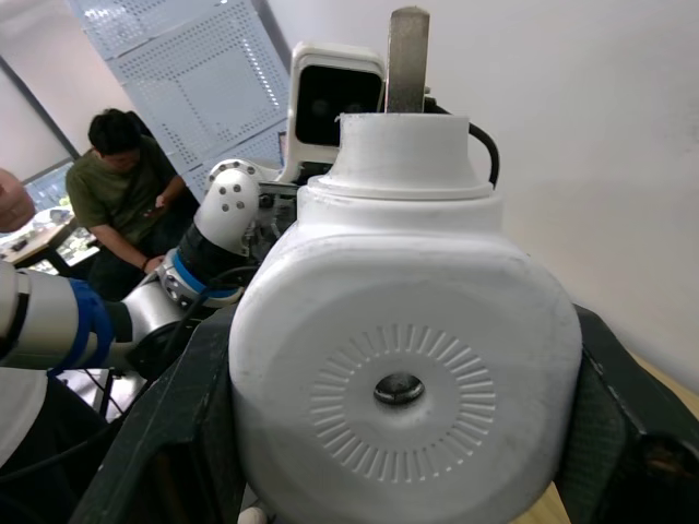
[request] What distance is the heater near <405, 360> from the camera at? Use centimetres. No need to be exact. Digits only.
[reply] 7
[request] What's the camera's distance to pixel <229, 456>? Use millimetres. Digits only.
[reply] 69
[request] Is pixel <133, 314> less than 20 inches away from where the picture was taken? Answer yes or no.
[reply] Yes.
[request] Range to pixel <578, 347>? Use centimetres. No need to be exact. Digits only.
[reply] 7
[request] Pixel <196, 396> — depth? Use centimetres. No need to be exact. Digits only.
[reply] 6
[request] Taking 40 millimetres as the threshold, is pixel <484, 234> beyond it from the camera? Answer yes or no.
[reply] Yes.
